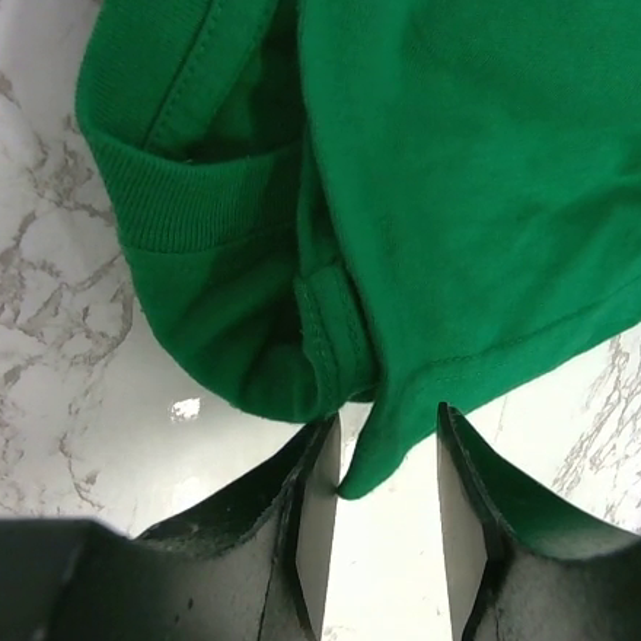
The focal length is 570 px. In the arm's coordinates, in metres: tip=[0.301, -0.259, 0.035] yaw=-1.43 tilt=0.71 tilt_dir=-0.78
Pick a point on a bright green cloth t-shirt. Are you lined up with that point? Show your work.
Bright green cloth t-shirt: pixel (401, 204)
Where the gripper would land, going straight down: (385, 423)
Offset right in the picture ~ 0.011 m
Offset up in the picture ~ 0.054 m
Picture right, in the arm's axes = (cos(yaw), sin(yaw)) = (cos(-1.43), sin(-1.43)) = (0.140, -0.990)
Picture up, in the arm's axes = (-sin(yaw), cos(yaw)) = (0.990, 0.140)
Move = offset right * picture right + offset up * picture up = 0.011 * (0.140, -0.990) + 0.054 * (0.990, 0.140) = (0.055, -0.003) m
Target = tip + move = (0.301, -0.259) + (0.055, -0.003) = (0.356, -0.262) m
Length of the move = sqrt(0.055**2 + (-0.003)**2) = 0.055 m
Lined up (within 0.02 m)? 0.055 >= 0.02, so no
